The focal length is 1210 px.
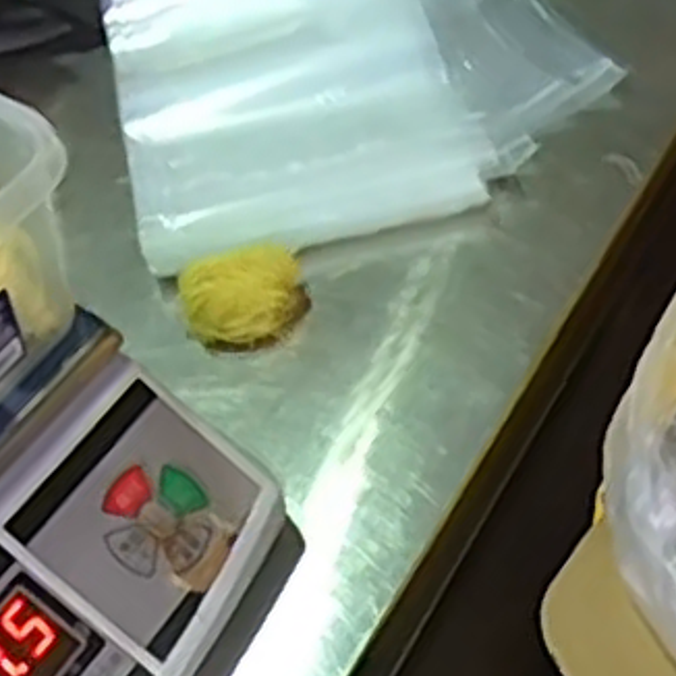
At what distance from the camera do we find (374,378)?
0.646m

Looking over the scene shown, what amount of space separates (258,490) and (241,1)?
0.448 meters

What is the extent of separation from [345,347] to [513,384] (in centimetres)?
9.7

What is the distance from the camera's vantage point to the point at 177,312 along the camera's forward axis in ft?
2.257

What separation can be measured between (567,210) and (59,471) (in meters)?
0.353

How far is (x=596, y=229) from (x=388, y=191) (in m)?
0.124

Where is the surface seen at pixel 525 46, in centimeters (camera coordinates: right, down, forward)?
(12.4, -19.3, 80.1)

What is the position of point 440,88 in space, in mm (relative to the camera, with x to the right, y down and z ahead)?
(67, -162, 785)

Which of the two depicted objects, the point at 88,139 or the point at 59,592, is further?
the point at 88,139

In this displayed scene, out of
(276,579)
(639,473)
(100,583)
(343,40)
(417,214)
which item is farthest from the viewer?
(343,40)

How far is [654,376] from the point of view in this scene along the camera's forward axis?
19.18 inches

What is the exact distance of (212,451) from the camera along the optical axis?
548 millimetres

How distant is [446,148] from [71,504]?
0.340 meters

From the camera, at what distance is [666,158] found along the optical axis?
731 millimetres

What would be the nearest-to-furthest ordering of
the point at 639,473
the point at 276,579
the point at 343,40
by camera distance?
the point at 639,473, the point at 276,579, the point at 343,40

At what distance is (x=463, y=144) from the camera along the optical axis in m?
0.731

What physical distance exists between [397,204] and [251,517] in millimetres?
241

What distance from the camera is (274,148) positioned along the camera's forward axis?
2.519 ft

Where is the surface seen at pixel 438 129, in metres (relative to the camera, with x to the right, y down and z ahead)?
(0.062, -0.129, 0.749)

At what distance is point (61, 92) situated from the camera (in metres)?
0.875

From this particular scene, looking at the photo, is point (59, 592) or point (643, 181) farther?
point (643, 181)

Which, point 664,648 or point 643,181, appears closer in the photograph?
point 664,648

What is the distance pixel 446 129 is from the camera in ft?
2.447
